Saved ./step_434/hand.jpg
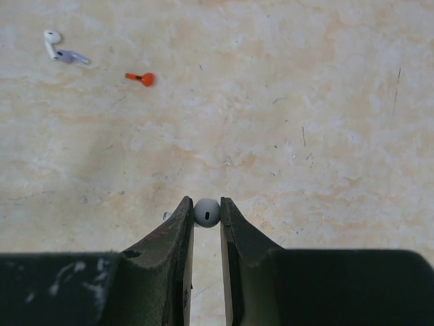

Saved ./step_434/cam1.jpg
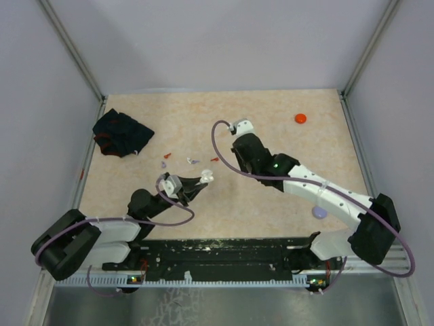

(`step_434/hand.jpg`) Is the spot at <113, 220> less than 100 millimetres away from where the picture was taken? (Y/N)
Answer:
N.
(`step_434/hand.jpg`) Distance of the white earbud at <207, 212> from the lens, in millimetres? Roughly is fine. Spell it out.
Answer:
One hundred forty millimetres.
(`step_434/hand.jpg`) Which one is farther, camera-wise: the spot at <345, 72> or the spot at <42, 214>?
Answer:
The spot at <345, 72>.
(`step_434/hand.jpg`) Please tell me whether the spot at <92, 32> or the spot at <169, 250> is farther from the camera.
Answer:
The spot at <92, 32>.
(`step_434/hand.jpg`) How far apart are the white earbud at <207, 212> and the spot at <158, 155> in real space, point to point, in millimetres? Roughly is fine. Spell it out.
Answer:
One hundred eighty-four millimetres.
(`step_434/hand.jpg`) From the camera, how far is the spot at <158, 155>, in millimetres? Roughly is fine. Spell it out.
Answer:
Three hundred ten millimetres.
